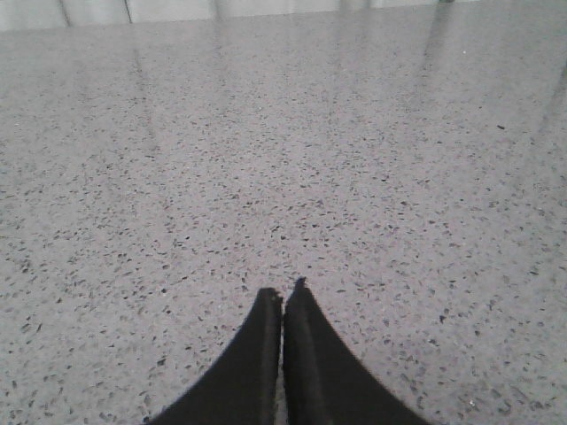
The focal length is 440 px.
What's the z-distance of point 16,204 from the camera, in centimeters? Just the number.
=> 23.2
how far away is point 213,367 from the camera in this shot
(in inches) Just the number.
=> 3.0
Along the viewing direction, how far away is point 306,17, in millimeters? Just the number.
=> 542
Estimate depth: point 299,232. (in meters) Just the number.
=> 0.208
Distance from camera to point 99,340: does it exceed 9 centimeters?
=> yes
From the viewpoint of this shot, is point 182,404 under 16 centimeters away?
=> yes
